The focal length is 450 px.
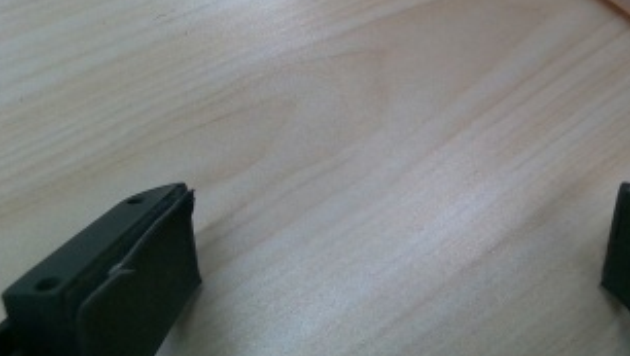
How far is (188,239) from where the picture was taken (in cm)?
8.7

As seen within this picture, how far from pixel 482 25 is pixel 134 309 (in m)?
0.12

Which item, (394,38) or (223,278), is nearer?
(223,278)

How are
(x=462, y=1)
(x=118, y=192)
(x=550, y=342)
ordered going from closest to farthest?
1. (x=550, y=342)
2. (x=118, y=192)
3. (x=462, y=1)

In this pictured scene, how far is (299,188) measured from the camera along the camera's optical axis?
0.11 metres

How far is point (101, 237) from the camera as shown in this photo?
0.07 metres

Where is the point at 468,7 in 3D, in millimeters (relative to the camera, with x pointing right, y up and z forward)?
(48, 53, 134)

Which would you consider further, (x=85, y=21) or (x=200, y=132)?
(x=85, y=21)

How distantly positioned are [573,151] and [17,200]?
13.9 centimetres

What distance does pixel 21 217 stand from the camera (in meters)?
0.11

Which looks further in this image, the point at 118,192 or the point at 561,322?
the point at 118,192

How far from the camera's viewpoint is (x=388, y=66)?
0.12m

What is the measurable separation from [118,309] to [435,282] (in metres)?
0.06

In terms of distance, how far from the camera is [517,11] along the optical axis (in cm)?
13.2

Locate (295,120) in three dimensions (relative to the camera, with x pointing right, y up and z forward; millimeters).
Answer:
(-5, 15, 119)

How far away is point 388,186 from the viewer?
10.9 cm

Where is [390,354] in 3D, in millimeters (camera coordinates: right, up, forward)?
(16, -37, 92)

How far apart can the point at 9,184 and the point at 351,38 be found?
3.80 inches

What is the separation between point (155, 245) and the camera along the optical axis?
0.251 ft

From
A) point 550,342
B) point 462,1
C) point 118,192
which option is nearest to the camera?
point 550,342

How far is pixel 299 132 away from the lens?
0.12 metres

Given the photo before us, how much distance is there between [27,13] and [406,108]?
0.12 m
